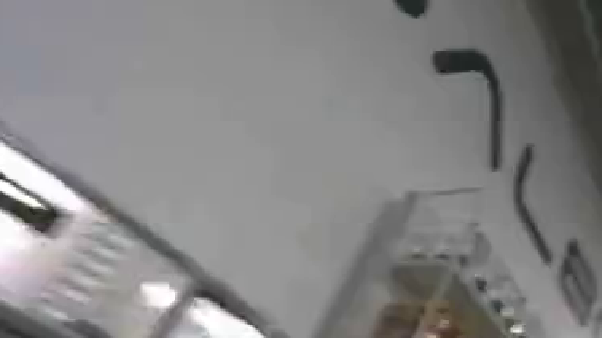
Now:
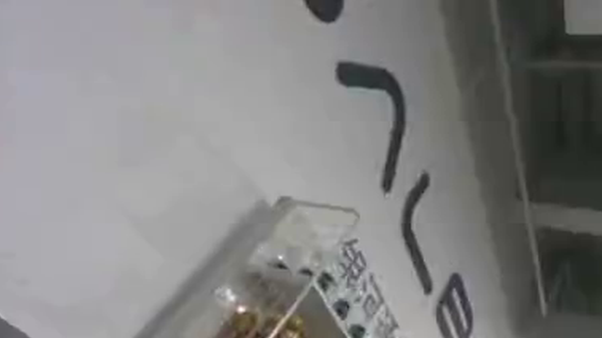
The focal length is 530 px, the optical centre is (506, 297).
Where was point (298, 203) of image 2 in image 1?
[424, 194]
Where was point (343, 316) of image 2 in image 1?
[485, 293]
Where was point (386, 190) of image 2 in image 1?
[494, 169]
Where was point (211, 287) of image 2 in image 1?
[366, 285]
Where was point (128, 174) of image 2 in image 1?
[281, 195]
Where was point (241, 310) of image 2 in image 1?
[393, 301]
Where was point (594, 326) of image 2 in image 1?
out of view
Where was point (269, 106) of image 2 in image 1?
[382, 108]
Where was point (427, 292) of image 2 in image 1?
[548, 263]
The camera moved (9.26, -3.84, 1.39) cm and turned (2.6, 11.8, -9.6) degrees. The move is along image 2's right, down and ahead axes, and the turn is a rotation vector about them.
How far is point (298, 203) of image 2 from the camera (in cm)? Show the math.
In image 1: (424, 194)
Lens distortion: small
Corrected for the turn = (424, 194) rotated by (-2.6, -11.8, 9.6) degrees = (326, 192)
Disparity in x = 326 - 298 = 28 px
Pixels from centre = 326 - 506 = -180 px
Depth = (focal length · move right - pixels from centre · move ahead) / disparity = (530 · 9.26 - (-180) · 1.39) / 28 = (4907.8 - (-250.2)) / 28 = 5158 / 28 = 184.2 cm
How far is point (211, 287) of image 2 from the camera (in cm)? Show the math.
In image 1: (366, 285)
Lens distortion: small
Corrected for the turn = (366, 285) rotated by (-2.6, -11.8, 9.6) degrees = (244, 274)
Disparity in x = 244 - 211 = 33 px
Pixels from centre = 244 - 506 = -262 px
Depth = (focal length · move right - pixels from centre · move ahead) / disparity = (530 · 9.26 - (-262) · 1.39) / 33 = (4907.8 - (-364.18)) / 33 = 5271.98 / 33 = 159.8 cm
